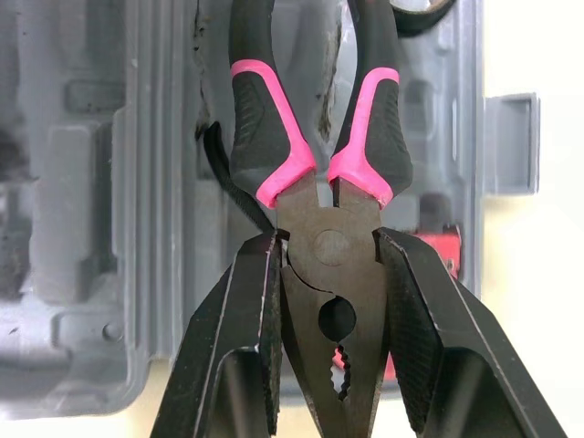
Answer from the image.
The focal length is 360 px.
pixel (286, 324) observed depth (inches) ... 3
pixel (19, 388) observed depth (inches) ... 5
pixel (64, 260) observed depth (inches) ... 5
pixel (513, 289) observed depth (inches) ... 6
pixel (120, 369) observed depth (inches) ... 5
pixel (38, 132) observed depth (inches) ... 5
